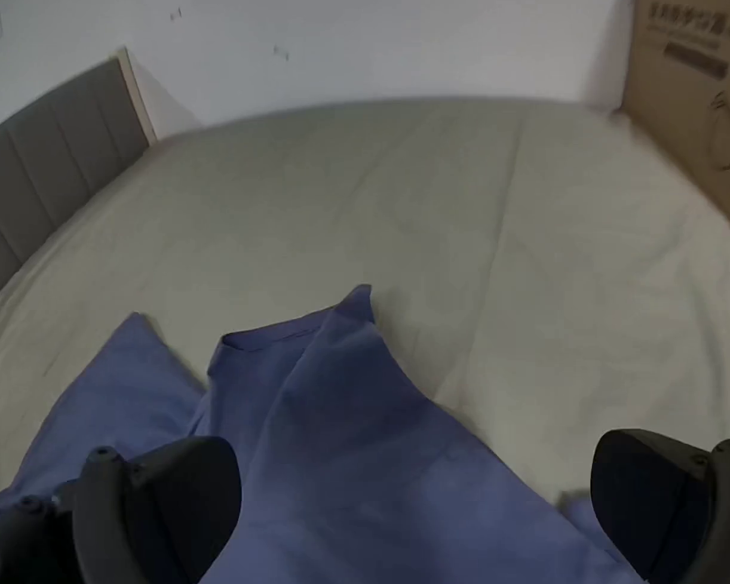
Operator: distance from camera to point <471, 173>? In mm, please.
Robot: Roughly 437 millimetres.
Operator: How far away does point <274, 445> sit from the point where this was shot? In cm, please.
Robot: 23.2 centimetres from the camera.
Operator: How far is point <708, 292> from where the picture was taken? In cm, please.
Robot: That's 22.5 centimetres.
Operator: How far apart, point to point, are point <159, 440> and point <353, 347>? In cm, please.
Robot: roughly 19.2 centimetres
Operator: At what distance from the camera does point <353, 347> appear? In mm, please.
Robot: I'd estimate 268 millimetres.
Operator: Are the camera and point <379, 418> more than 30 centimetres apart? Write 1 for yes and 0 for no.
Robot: 0
